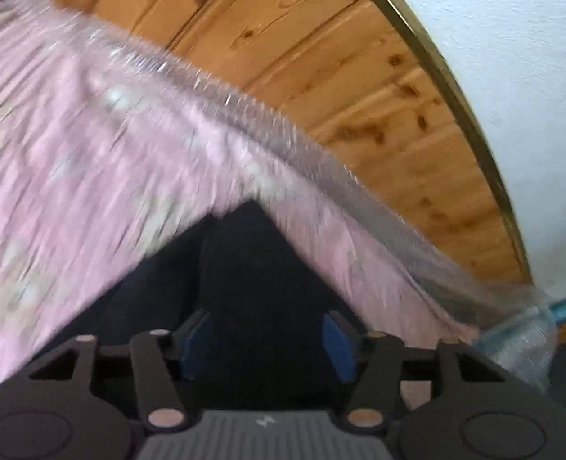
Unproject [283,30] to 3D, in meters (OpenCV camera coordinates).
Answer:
(0.003, -0.180, 0.265)

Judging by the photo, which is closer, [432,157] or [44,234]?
[44,234]

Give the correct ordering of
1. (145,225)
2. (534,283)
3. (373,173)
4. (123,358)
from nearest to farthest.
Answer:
(123,358) → (145,225) → (373,173) → (534,283)

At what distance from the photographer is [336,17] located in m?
0.25

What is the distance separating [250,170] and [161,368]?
29.0cm

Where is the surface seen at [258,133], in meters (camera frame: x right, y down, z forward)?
(-0.026, -0.104, 0.350)

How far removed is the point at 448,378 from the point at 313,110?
315mm

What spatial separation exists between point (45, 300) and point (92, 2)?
264 millimetres

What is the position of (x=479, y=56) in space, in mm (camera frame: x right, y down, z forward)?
(202, -178, 267)

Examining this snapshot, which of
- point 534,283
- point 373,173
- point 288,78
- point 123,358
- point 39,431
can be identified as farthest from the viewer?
point 534,283

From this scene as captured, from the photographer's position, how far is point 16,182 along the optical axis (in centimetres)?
17.6

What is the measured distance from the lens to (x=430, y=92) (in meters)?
0.30

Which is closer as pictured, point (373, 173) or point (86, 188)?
point (86, 188)

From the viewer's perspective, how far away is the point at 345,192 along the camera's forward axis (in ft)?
1.40

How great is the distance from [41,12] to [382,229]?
496 mm

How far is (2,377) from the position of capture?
13.3cm

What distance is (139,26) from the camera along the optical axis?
0.25m

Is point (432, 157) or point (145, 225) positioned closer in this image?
point (145, 225)

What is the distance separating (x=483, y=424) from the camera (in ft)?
0.17

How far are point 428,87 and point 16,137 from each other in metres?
0.37

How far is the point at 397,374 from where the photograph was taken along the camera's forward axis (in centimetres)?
7.4

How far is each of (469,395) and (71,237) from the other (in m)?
0.23

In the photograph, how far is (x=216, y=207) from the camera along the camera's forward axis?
0.30m
